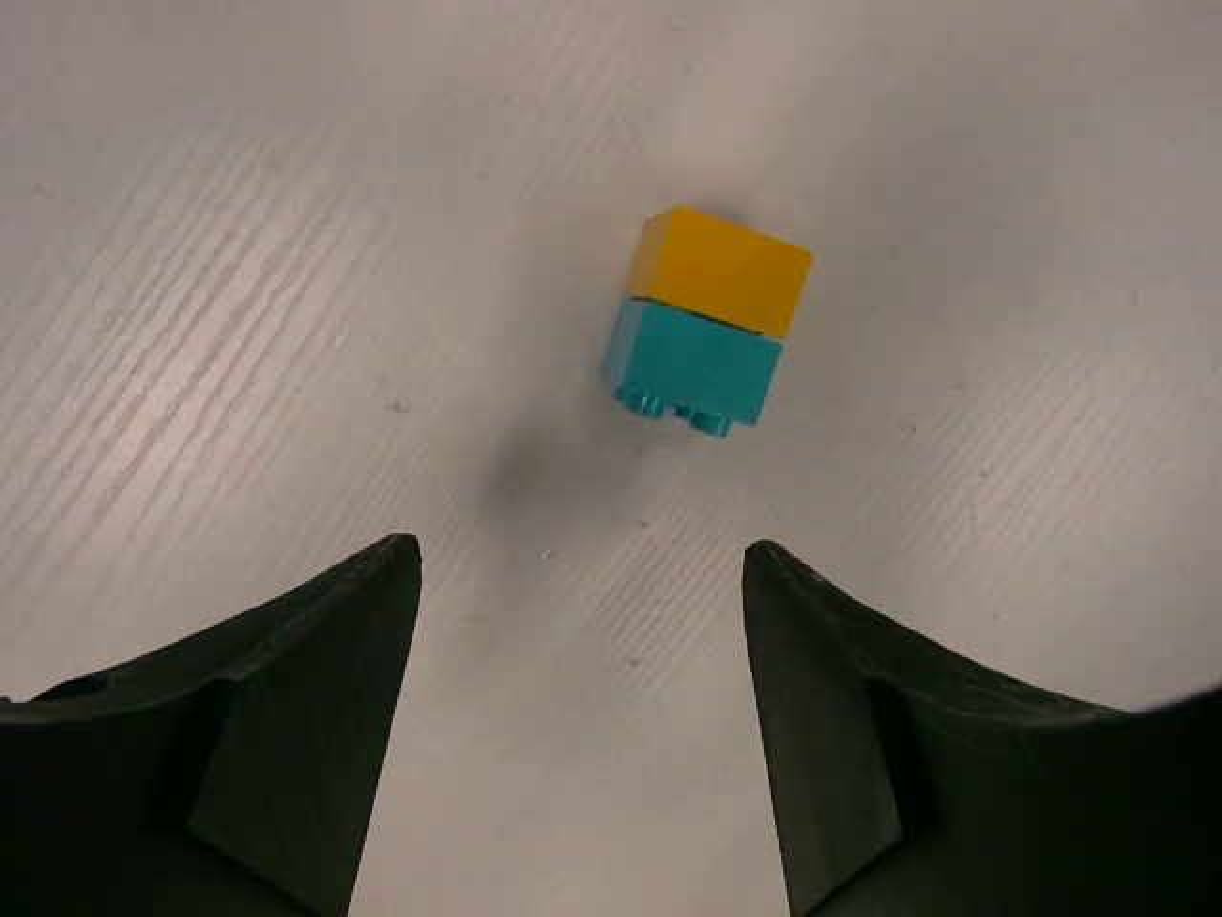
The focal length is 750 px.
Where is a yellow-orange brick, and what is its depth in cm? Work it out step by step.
Position in the image: (707, 266)
Edges: (707, 316), (733, 224)
Apparent size = √((733 − 707)² + (316 − 224)²) = 96 px
Actual size ≈ 1.9 cm
Distance = focal length × actual size ÷ apparent size = 750 × 1.9 ÷ 96 = 14.8 cm
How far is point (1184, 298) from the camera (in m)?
0.203
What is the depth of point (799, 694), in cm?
10.5
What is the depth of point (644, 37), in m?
0.170
